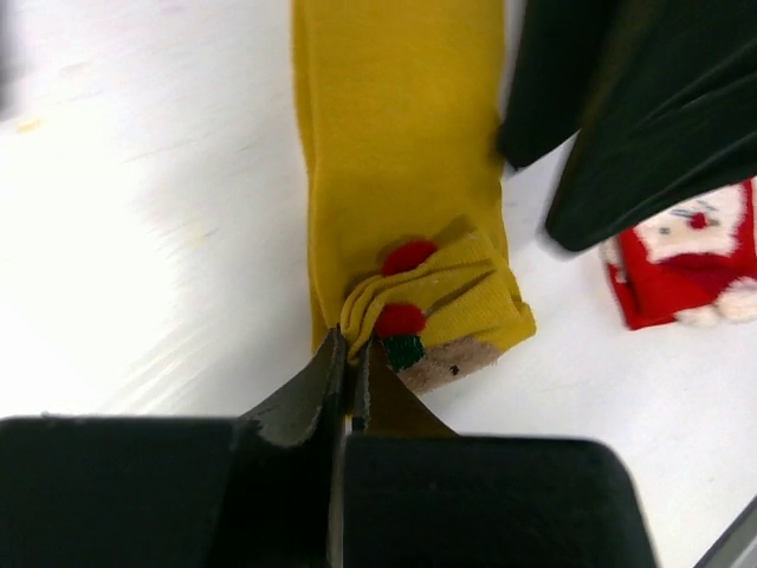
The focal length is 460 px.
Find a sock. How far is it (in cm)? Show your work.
Pixel: (402, 179)
Edges: (307, 182), (502, 168)
Size in pixels = sqrt((502 - 307)**2 + (182 - 168)**2) = 196 px
Actual size ~ 7.6 cm
Distance from the camera = focal length * actual size / size in pixels = 460 * 7.6 / 196 = 17.8 cm
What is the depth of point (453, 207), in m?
0.172
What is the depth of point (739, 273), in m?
0.207
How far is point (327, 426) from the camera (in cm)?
7.6
